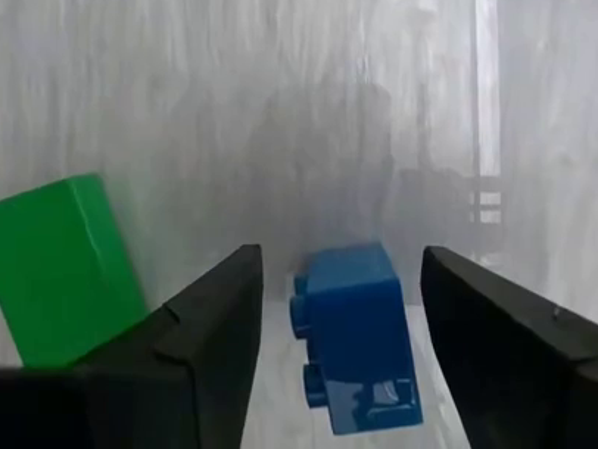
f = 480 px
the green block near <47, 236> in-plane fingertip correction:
0.072 meters to the left; 0.002 meters up
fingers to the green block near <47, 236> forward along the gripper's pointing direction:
0.009 meters
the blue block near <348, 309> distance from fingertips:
0.015 meters
